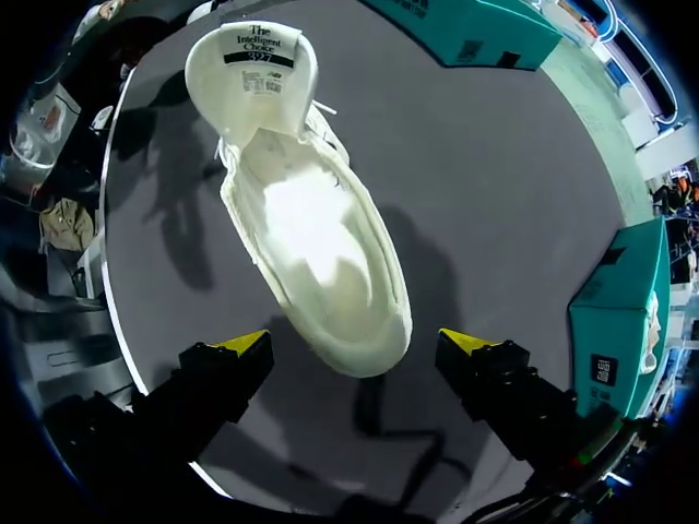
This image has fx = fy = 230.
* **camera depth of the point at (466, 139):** 24cm
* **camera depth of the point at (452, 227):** 22cm
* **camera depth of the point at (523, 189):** 23cm
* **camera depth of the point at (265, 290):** 21cm
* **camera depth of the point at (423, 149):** 23cm
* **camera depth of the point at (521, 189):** 23cm
